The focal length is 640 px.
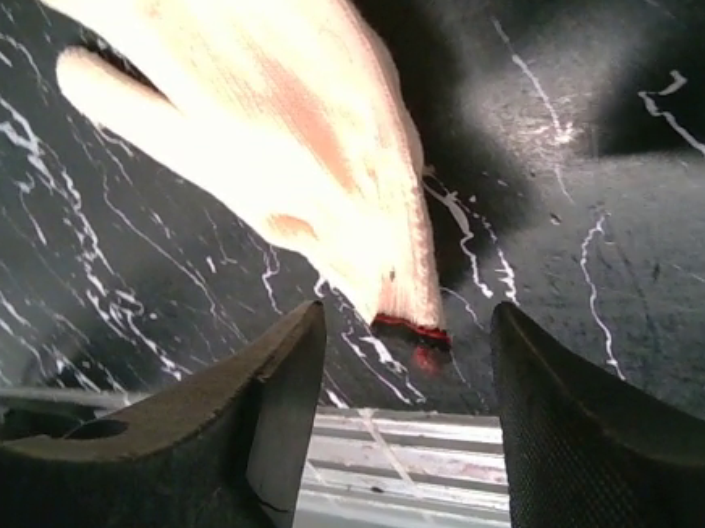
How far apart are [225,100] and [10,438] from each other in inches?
17.82

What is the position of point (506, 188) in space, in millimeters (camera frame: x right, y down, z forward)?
(44, -22, 177)

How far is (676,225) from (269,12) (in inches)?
4.76

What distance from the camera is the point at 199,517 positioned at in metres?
0.069

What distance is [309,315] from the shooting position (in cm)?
13.4

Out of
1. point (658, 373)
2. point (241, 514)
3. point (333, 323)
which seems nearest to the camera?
point (241, 514)

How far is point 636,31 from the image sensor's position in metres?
0.132

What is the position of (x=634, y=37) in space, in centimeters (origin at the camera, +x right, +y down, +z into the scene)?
(6.2, -5.0, 13.3)

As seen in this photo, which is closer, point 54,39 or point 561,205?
point 561,205

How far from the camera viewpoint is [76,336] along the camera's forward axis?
0.409m

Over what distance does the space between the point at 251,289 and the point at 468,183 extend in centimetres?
12.7

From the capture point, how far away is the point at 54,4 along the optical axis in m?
0.212

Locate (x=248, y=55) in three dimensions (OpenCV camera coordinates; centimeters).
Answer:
(-3.0, -6.0, 18.3)

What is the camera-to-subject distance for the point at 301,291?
26.0cm

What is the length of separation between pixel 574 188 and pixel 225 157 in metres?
0.115

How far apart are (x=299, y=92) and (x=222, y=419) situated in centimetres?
12.2

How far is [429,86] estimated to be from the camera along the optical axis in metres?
0.168

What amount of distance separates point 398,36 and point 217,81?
6.1 cm

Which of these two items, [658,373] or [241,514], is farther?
[658,373]

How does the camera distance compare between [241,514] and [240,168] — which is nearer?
[241,514]

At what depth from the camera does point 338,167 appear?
19.0 cm

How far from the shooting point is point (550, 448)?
8.7 cm

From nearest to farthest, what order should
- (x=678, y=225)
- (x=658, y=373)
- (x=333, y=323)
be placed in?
(x=678, y=225) → (x=658, y=373) → (x=333, y=323)
